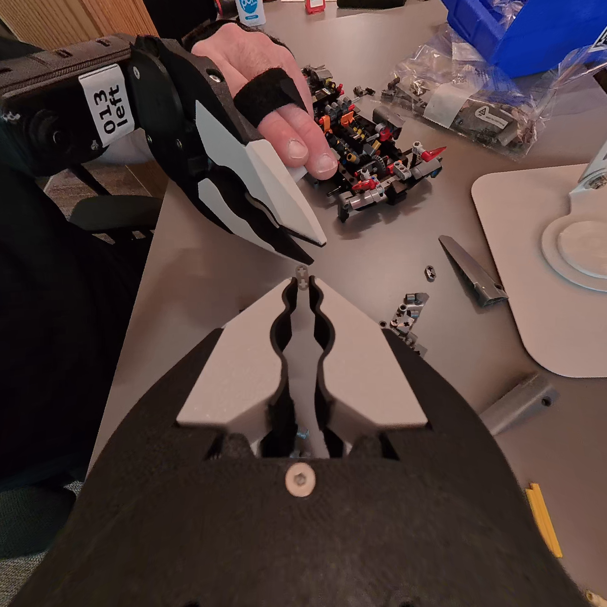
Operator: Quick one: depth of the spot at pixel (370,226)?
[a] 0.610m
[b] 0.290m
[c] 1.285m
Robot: b
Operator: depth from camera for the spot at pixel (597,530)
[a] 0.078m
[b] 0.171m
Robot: b
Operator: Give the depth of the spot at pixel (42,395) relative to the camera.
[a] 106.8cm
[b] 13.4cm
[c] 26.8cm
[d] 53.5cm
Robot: c
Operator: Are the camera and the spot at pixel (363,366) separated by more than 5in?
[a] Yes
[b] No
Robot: b
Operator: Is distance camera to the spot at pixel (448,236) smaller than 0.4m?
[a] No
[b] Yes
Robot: b
